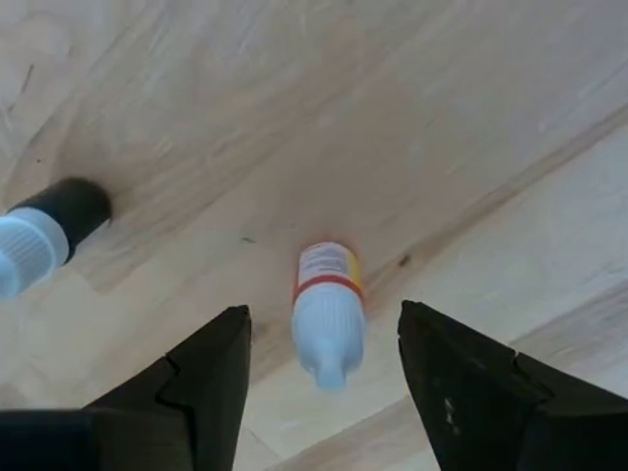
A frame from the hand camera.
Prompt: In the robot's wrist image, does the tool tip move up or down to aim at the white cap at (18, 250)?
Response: up

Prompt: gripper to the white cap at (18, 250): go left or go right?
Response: left

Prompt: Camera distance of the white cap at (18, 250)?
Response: about 9.3cm

